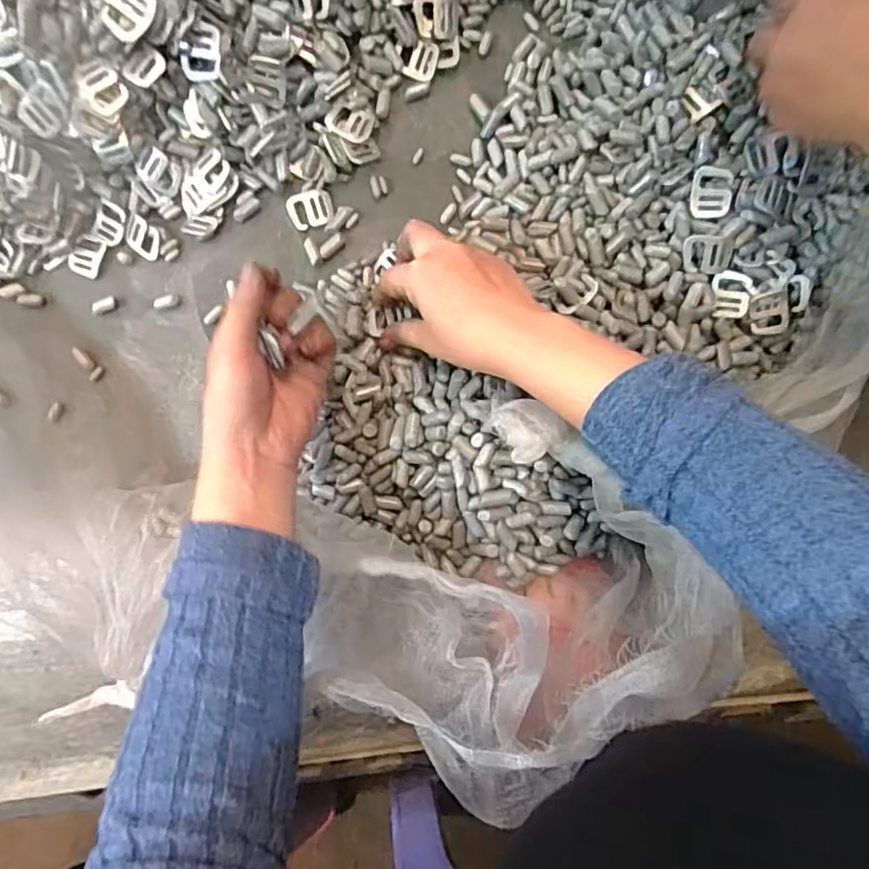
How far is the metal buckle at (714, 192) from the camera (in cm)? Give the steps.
Opposite edges: (710, 165), (710, 220)
Physical span: about 3.8 cm
Span in the image = 220 - 165 = 55 px
Focal length: about 580 px
Distance from the camera = focal length * physical span / span in the image = 580 * 3.8 / 55 = 40.1 cm
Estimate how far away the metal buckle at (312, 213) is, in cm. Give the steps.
Opposite edges: (287, 215), (332, 203)
Physical span: about 3.5 cm
Span in the image = sqrt((332 - 287)^2 + (215 - 203)^2) = 47 px
Distance from the camera = focal length * physical span / span in the image = 580 * 3.5 / 47 = 43.2 cm
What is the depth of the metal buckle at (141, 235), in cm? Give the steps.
Opposite edges: (126, 225), (160, 251)
Physical span: about 3.2 cm
Span in the image = sqrt((160 - 126)^2 + (251 - 225)^2) = 43 px
Distance from the camera = focal length * physical span / span in the image = 580 * 3.2 / 43 = 43.2 cm
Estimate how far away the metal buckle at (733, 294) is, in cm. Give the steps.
Opposite edges: (733, 271), (733, 319)
Physical span: about 3.5 cm
Span in the image = 319 - 271 = 48 px
Distance from the camera = focal length * physical span / span in the image = 580 * 3.5 / 48 = 42.3 cm
